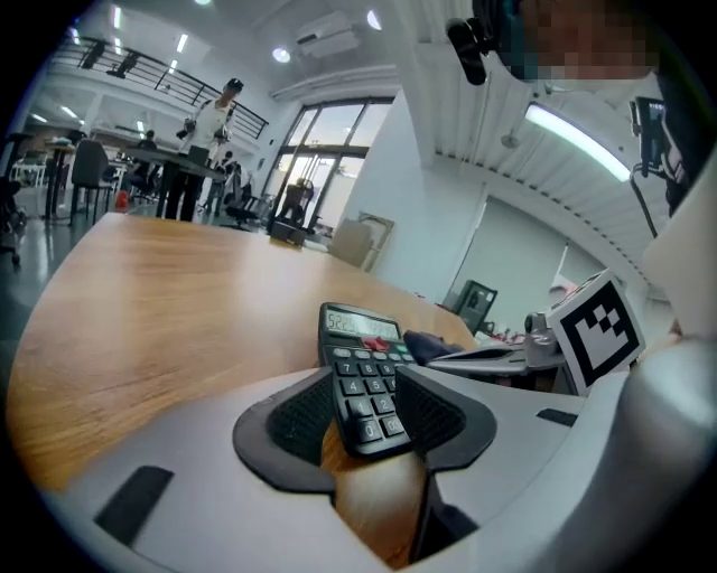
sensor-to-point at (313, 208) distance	3.7 m
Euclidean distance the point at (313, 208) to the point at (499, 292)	4.1 m
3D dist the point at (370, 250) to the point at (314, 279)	2.4 m
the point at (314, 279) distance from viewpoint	0.4 m
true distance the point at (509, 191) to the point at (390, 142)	2.3 m
